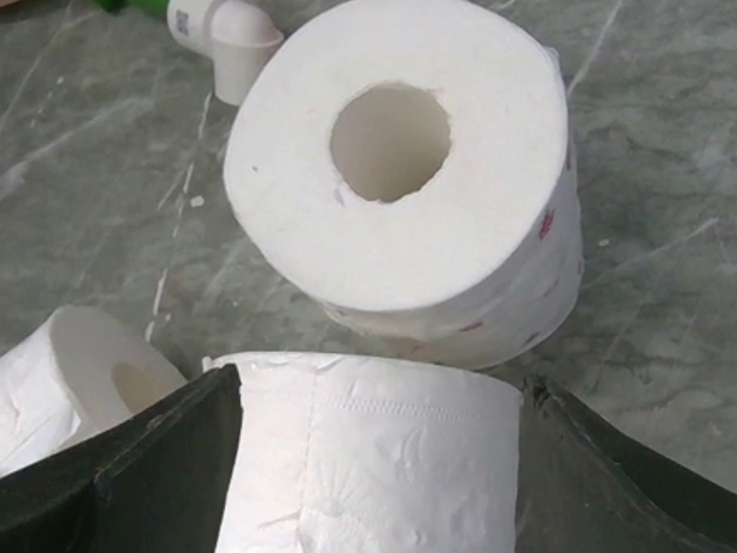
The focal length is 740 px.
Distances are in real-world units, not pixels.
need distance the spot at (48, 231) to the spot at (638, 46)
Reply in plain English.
I'd say 12.5 inches.
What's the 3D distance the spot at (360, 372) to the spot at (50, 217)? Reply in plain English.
Somewhere around 10.4 inches.
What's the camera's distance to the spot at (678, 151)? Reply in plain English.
Around 12.5 inches.
